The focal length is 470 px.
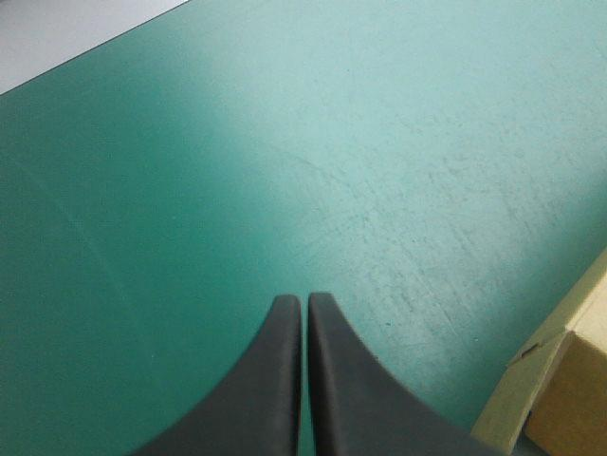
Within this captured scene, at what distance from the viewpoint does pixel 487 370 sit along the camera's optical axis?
36.9cm

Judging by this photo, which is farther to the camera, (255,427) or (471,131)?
(471,131)

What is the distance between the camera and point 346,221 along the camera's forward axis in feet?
1.401

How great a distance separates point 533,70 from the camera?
17.80 inches

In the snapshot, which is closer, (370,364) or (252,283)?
(370,364)

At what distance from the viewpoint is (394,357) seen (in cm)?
38.4

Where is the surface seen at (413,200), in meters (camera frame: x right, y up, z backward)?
(0.102, 0.003, -0.425)

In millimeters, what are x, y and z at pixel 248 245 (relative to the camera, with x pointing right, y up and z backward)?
(-48, -39, -433)

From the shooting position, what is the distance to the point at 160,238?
1.468 feet

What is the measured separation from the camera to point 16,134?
515mm

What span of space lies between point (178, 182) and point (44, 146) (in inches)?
6.36

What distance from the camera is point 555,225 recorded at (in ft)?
1.310

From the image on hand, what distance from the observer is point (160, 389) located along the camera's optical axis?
39.9 cm

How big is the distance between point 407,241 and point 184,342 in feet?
0.701

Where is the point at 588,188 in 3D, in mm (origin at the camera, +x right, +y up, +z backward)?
(247, 13, -406)

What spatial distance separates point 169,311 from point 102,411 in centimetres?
9.6

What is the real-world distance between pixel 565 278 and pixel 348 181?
19.6 cm

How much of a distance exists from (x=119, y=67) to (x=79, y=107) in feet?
0.204

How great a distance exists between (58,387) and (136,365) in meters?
0.071

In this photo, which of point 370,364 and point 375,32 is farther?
point 375,32

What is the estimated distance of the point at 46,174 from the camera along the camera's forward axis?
491mm
